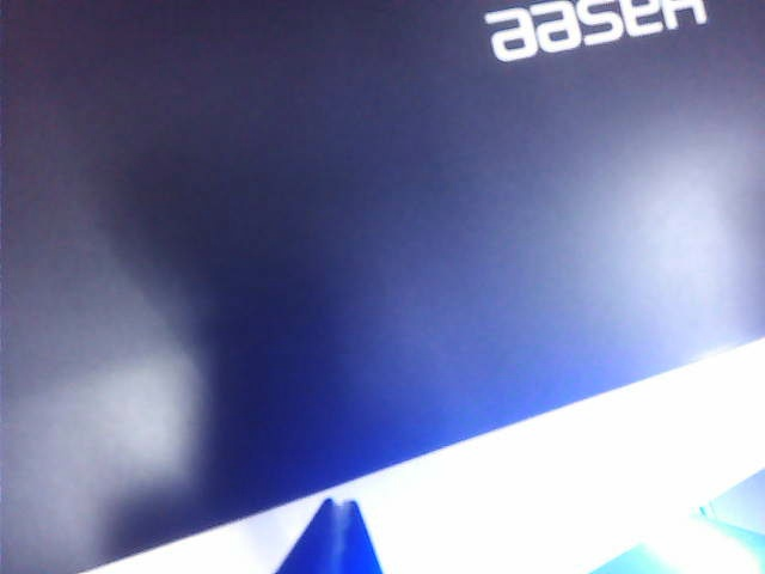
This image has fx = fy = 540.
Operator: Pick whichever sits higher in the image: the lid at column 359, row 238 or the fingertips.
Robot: the lid at column 359, row 238
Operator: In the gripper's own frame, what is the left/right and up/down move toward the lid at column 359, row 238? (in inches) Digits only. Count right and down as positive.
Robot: (0.1, -1.7)
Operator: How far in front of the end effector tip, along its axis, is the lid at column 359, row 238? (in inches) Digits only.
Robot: 0.8
